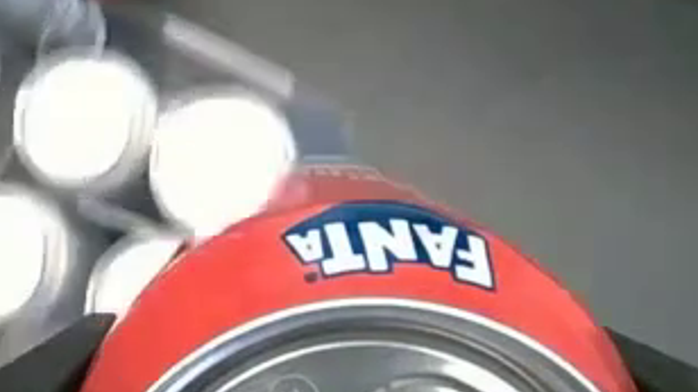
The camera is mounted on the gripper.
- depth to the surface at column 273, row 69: 44.2 cm.
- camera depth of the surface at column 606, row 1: 43.9 cm.
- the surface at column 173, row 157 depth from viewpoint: 30.3 cm.
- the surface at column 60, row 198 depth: 32.5 cm.
